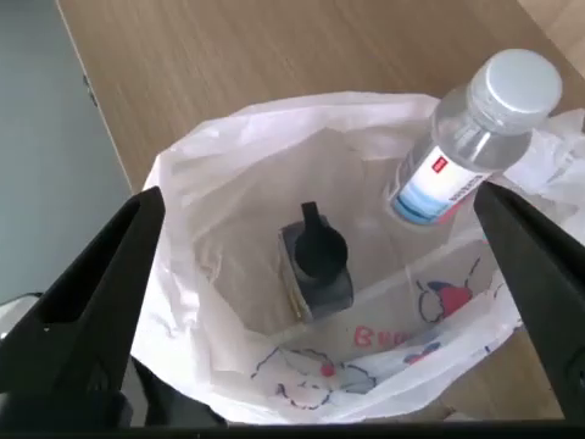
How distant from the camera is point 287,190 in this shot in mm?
380

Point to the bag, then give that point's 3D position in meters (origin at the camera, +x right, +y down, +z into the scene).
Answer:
[227, 244], at (-0.061, 0.023, 0.372)

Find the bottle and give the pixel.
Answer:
(469, 135)

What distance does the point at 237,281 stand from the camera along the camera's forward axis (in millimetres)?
365

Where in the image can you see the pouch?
(318, 262)

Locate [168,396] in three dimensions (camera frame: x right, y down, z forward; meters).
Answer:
(-0.112, 0.161, 0.357)

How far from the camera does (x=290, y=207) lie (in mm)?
381

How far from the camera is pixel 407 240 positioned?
37.8 centimetres

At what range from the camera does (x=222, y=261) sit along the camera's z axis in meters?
0.37

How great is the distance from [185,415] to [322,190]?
0.24 m

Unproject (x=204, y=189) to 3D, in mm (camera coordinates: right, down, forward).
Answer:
(-79, -27, 355)

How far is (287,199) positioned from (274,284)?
3.21 inches

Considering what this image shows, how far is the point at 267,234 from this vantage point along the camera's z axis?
379 mm

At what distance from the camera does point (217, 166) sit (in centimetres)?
34.9

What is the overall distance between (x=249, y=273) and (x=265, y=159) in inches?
4.23

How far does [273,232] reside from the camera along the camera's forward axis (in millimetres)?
380
